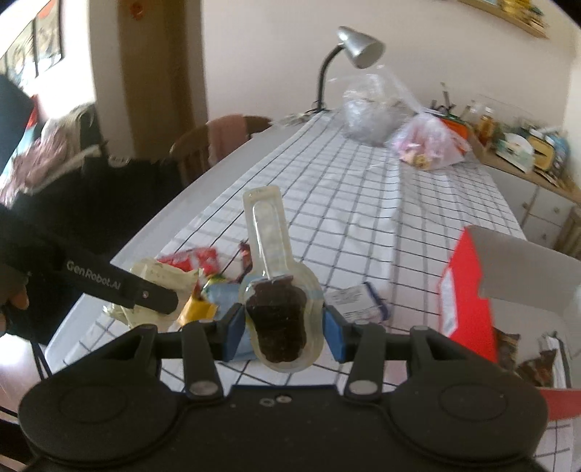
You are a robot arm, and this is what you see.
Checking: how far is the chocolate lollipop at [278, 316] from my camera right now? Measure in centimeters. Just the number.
13.7
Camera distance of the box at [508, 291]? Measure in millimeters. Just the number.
302
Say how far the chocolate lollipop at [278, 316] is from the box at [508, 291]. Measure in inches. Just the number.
15.0
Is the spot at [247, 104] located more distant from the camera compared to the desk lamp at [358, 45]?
Yes.
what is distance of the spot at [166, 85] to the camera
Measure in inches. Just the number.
82.9
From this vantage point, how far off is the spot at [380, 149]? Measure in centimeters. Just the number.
76.4
